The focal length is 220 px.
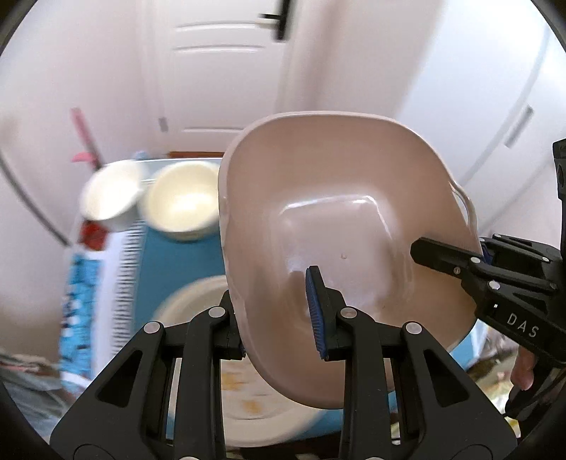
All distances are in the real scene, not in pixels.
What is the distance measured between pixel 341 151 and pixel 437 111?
38.6 centimetres

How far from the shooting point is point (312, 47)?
0.684 m

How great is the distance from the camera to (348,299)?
0.454 ft

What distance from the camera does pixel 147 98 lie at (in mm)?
775

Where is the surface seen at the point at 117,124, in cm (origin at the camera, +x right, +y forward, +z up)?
(-69.0, 64.3, 40.9)

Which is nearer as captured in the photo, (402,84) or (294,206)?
(294,206)

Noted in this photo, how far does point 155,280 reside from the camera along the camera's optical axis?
21.8 cm

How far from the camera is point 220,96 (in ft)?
2.830

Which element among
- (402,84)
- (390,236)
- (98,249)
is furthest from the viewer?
(402,84)

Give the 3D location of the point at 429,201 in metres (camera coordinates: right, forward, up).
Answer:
(0.104, 0.130, 0.015)

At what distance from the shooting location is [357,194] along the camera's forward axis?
0.161 m

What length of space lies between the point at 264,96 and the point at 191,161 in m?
0.816

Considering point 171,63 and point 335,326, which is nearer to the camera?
point 335,326

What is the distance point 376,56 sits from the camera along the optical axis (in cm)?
37.8

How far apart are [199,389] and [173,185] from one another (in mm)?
258

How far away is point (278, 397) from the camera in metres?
0.172

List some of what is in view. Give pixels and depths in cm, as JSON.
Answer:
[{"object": "blue tablecloth", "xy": [184, 262], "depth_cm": 23.8}, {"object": "cream bowl", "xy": [182, 203], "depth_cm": 25.4}, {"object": "white bowl", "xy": [109, 197], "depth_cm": 22.4}, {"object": "white door", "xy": [219, 71], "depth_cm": 75.1}, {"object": "large white plate", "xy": [184, 304], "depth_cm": 18.9}]
